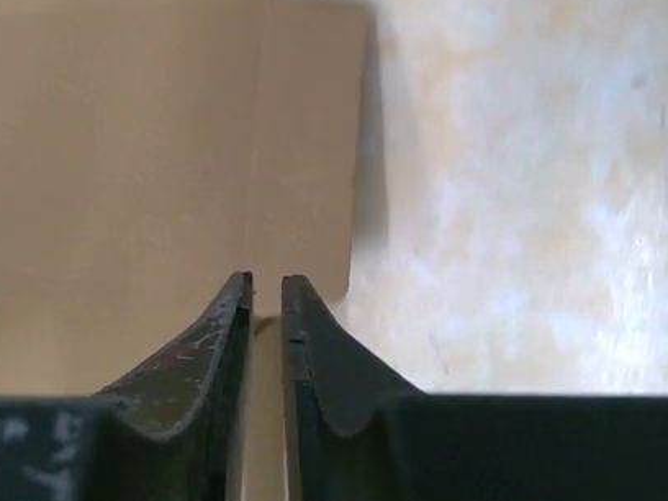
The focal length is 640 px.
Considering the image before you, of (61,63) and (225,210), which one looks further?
(61,63)

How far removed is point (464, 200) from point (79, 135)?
234mm

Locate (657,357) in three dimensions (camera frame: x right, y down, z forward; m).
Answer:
(0.161, 0.053, 0.339)

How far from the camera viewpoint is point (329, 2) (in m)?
0.336

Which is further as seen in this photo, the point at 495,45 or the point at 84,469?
the point at 495,45

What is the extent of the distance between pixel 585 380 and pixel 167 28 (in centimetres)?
29.9

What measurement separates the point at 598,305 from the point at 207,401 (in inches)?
11.88

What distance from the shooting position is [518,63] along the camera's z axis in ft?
1.058

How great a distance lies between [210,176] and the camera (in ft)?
1.185

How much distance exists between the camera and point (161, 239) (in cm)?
35.6

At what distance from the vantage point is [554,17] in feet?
1.032

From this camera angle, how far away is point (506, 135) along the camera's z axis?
0.331 m

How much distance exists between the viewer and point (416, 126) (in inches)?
13.39

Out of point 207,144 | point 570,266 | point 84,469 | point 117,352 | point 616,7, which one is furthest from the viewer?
point 117,352

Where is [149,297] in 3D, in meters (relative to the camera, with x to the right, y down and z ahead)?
(-0.103, 0.026, 0.353)

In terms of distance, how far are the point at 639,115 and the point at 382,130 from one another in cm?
12.4

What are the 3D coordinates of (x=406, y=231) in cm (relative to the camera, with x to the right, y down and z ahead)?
(3.9, -1.1, 35.3)

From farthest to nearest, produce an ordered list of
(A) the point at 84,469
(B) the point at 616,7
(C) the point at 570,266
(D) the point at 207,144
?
(D) the point at 207,144, (C) the point at 570,266, (B) the point at 616,7, (A) the point at 84,469

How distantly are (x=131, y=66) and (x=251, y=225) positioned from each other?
12.3cm

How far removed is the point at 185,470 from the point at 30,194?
15.15 inches

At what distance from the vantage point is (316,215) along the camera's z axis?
1.154 ft

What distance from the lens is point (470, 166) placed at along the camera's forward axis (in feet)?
1.110

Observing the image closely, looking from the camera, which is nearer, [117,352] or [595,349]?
[595,349]
